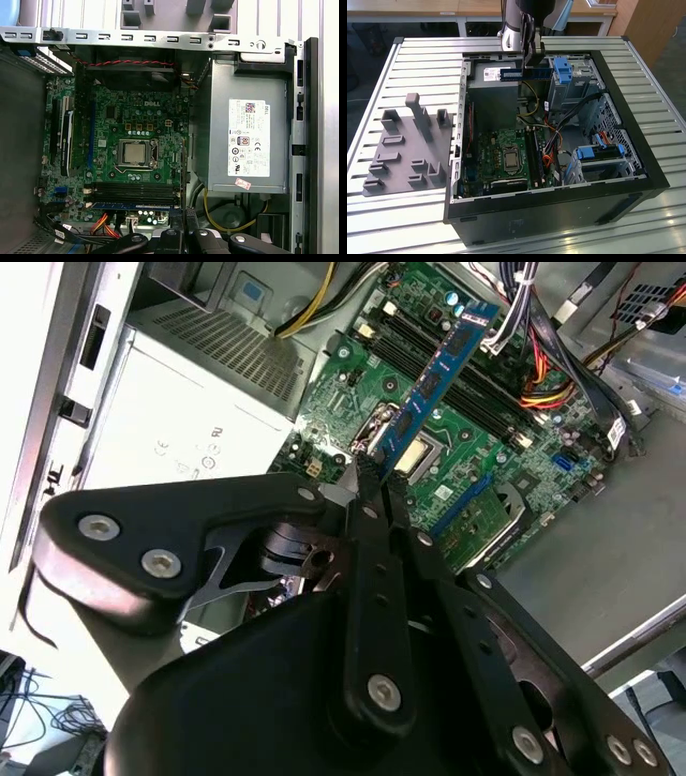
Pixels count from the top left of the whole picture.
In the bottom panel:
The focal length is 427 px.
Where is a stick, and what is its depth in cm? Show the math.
Location: (444, 358)
Endpoints: (383, 455), (485, 303)
Apparent size = sqrt((485 - 383)**2 + (455 - 303)**2) = 183 px
Physical size ~ 6.2 cm
Distance = focal length * physical size / apparent size = 427 * 6.2 / 183 = 14.5 cm
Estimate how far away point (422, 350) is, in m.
0.306
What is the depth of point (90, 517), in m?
0.074
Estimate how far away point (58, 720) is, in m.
1.855
